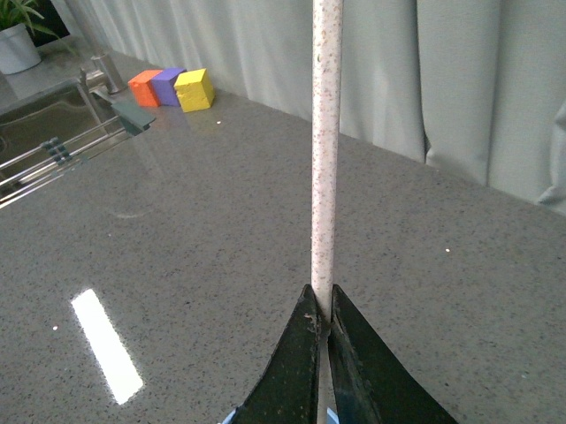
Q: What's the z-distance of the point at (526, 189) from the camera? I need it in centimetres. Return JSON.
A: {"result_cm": 39.9}
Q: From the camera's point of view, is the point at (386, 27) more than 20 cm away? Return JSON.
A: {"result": true}
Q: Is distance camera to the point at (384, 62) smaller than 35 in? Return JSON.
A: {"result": true}
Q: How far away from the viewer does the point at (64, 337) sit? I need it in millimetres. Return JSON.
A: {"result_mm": 383}
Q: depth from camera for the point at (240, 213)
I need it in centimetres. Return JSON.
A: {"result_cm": 47.3}
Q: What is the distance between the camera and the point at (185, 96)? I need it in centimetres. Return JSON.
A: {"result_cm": 72.3}
